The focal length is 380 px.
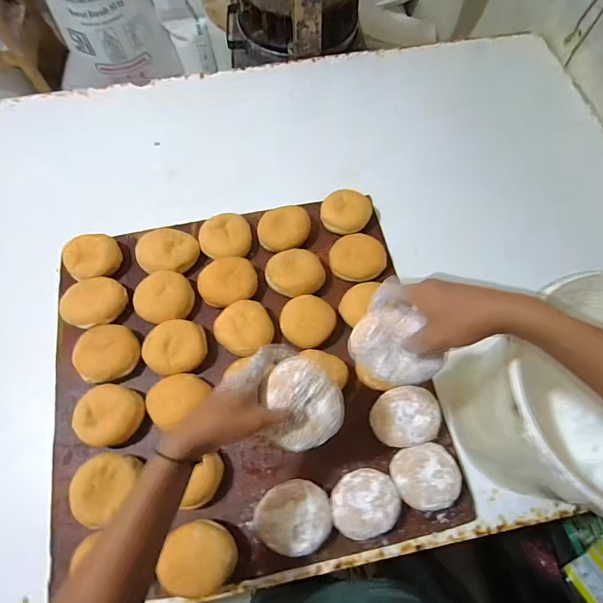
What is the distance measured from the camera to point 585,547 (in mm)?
723

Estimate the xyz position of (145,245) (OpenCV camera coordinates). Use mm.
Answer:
(-262, -93, 647)

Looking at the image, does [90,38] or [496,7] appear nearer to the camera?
[496,7]

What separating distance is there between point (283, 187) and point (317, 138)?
16.5 cm

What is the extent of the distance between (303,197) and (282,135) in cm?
18.3

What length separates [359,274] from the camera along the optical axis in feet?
2.14

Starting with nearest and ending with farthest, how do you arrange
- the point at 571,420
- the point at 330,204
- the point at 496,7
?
the point at 571,420, the point at 330,204, the point at 496,7

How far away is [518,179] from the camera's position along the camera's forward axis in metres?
1.04

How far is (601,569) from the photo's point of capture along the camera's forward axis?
676 mm

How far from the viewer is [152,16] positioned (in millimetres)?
1662

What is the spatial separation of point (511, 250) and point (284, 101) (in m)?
0.78

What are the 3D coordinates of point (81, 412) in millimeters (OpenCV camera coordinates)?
(-313, 158, 537)

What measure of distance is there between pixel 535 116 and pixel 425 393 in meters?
0.81

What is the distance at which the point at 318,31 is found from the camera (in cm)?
85.8

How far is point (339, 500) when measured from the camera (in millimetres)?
485

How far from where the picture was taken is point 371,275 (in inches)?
25.76

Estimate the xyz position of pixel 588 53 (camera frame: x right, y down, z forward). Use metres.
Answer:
(0.595, -0.511, 0.805)

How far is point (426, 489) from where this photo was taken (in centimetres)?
48.4

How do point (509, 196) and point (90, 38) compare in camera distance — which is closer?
point (509, 196)

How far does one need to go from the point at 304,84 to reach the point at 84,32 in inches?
44.89

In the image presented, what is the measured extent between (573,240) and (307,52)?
82.2 centimetres

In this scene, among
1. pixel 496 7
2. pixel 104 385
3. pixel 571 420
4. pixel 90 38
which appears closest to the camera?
pixel 571 420

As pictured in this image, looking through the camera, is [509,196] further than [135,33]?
No
